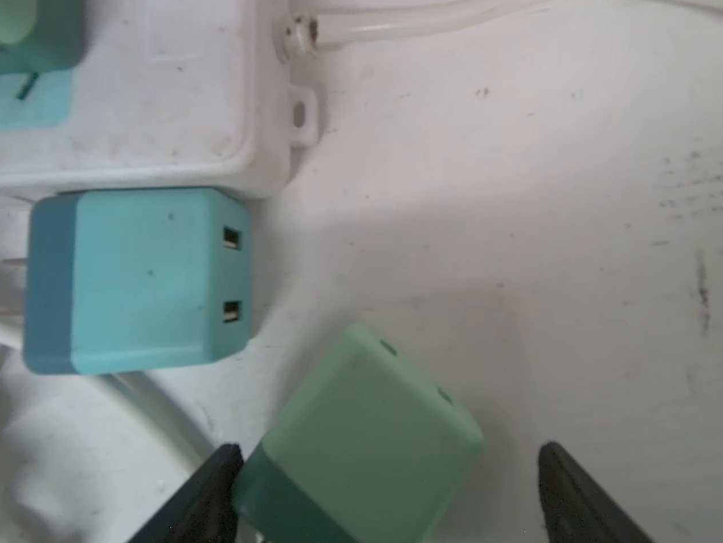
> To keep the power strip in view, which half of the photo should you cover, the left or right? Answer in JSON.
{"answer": "right"}
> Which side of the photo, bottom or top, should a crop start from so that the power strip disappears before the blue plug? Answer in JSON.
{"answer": "top"}
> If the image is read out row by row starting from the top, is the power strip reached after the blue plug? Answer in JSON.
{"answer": "no"}
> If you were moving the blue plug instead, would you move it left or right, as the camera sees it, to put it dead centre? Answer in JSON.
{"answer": "right"}
